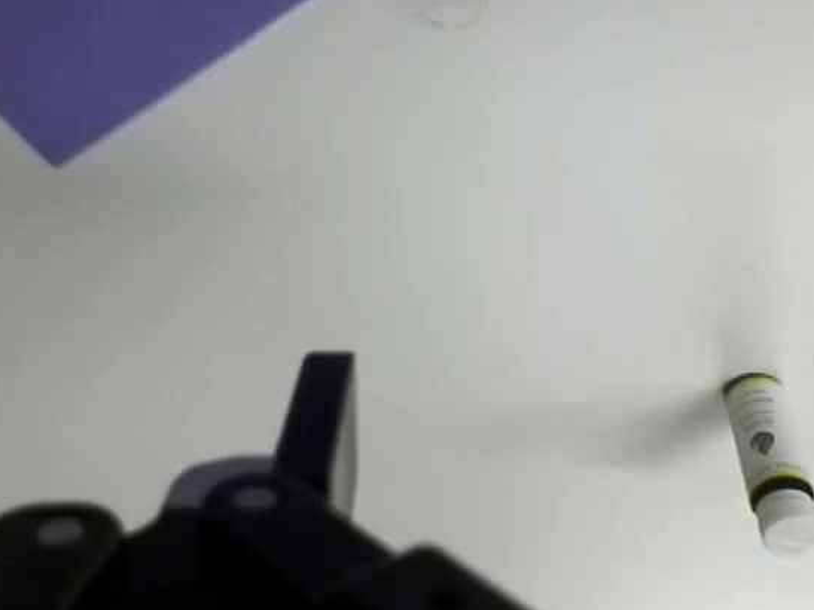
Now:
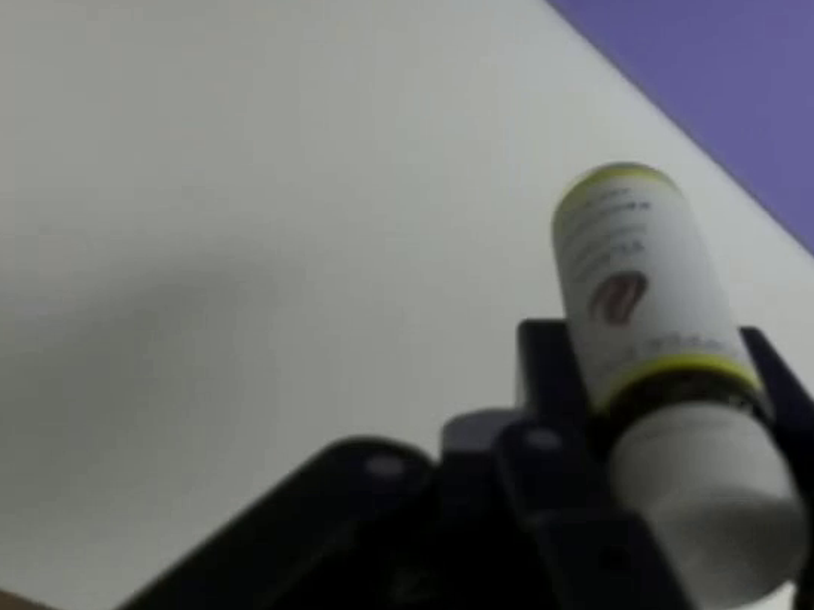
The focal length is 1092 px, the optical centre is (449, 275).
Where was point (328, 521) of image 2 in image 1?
on the gripper
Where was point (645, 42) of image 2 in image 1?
out of view
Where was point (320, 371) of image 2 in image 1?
out of view
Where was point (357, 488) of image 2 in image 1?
on the gripper
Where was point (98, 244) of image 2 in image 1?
out of view
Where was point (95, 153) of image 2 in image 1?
out of view
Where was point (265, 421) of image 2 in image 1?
out of view
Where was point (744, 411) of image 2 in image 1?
on the gripper
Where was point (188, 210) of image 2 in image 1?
out of view
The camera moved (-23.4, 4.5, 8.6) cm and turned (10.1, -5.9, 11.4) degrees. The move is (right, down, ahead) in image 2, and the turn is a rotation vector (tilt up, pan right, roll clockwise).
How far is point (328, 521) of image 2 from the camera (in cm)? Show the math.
Match in image 1: it moves with the camera, so can't triangulate
Depth by eye ≈ 10.9 cm
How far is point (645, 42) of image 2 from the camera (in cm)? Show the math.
Match in image 1: out of view, so can't triangulate
Depth by eye ≈ 29.7 cm
